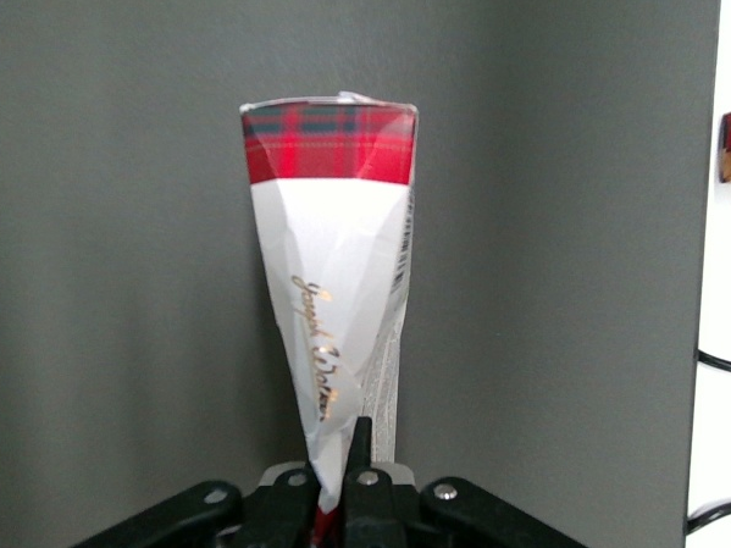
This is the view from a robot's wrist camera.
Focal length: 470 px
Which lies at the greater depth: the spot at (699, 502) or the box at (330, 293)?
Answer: I think the spot at (699, 502).
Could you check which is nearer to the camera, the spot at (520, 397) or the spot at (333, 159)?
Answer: the spot at (333, 159)
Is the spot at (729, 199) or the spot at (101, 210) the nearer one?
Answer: Pretty sure it's the spot at (101, 210).
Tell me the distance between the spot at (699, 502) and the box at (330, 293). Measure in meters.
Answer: My estimate is 0.287 m.
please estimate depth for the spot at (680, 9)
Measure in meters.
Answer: About 0.247 m.
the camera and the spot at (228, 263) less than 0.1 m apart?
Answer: no
